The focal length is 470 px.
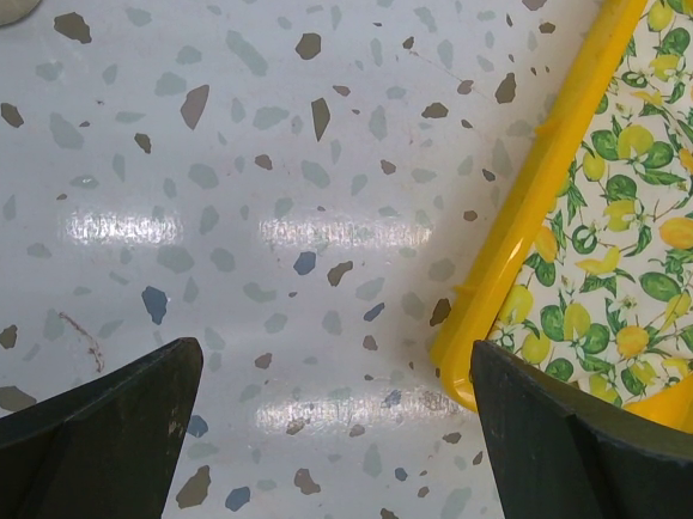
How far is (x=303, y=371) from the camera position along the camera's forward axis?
0.284m

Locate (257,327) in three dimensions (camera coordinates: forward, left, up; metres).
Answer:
(0.279, 0.053, -0.040)

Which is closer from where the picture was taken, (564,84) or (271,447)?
(271,447)

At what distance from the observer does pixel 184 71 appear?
275 millimetres

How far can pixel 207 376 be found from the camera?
271mm

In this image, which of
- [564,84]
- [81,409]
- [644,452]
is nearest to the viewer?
[644,452]

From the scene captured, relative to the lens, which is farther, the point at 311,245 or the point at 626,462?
the point at 311,245

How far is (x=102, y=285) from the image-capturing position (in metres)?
0.260

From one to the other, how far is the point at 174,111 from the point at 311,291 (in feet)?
0.430

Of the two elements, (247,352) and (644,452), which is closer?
(644,452)

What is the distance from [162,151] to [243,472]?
0.193m

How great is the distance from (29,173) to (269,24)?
161 millimetres

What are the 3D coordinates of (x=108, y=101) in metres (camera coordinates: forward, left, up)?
(0.264, 0.133, 0.088)

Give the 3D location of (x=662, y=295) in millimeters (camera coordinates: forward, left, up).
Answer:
(287, -200, -23)

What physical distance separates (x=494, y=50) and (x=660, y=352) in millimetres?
249

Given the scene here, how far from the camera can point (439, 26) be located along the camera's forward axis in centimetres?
31.5

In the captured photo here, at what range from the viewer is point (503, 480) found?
4.51 inches

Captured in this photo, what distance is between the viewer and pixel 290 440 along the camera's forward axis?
0.280 metres

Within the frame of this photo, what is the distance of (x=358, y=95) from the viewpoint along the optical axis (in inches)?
11.79

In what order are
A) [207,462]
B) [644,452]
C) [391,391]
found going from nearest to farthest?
[644,452] < [207,462] < [391,391]

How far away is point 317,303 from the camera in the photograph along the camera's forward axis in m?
0.288

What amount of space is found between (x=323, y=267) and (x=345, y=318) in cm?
3.5
